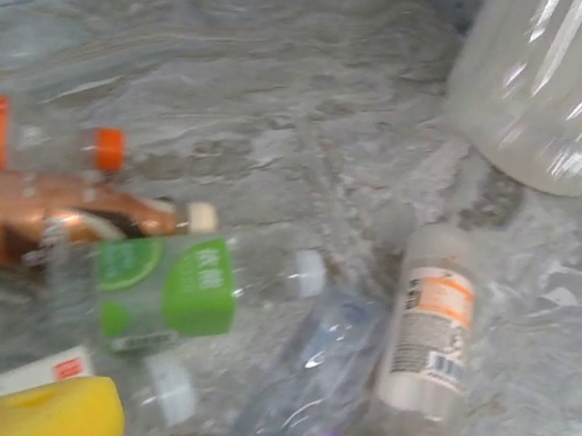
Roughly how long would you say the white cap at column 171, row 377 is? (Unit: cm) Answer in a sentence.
The estimate for the length of the white cap at column 171, row 377 is 3.8 cm.
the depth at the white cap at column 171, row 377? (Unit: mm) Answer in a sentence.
From the viewpoint of this photo, the white cap at column 171, row 377 is 275 mm away.
